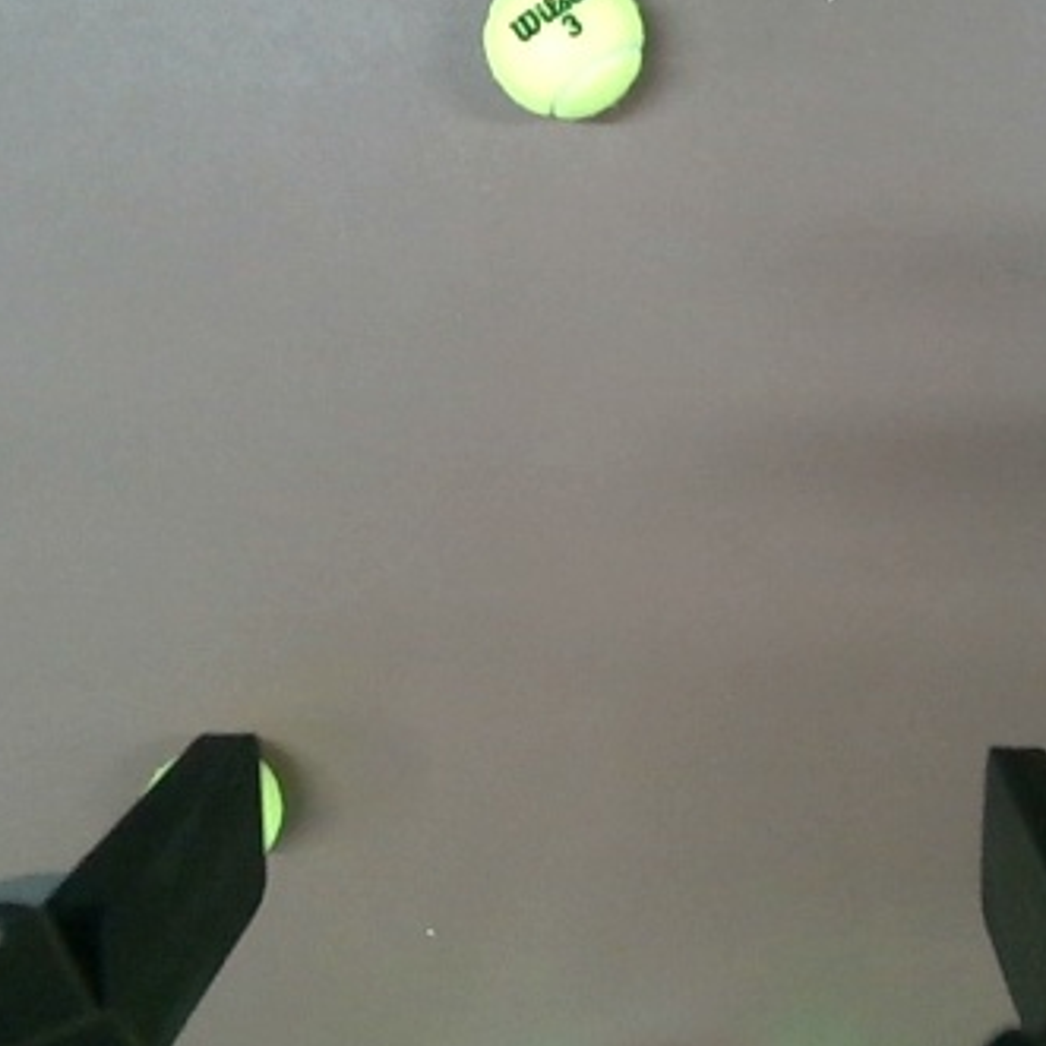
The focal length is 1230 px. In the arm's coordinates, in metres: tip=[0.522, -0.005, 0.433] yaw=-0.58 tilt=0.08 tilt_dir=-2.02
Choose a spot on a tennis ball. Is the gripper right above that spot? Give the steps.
Tennis ball: pixel (560, 36)
Spot straight below the gripper: (672, 333)
Error right in the picture ≈ -0.043 m
Error up in the picture ≈ 0.135 m
Picture right, in the arm's axes = (cos(yaw), sin(yaw)) = (cos(-0.58), sin(-0.58)) = (0.836, -0.548)
Picture up, in the arm's axes = (-sin(yaw), cos(yaw)) = (0.548, 0.836)
Move = error right · picture right + error up · picture up = -0.043 · (0.836, -0.548) + 0.135 · (0.548, 0.836) = (0.038, 0.136) m
Target = tip + move = (0.522, -0.005) + (0.038, 0.136) = (0.560, 0.131) m
Length of the move = √(0.038² + 0.136²) = 0.141 m
Lined up (within 0.02 m)? 0.141 ≥ 0.02, so no
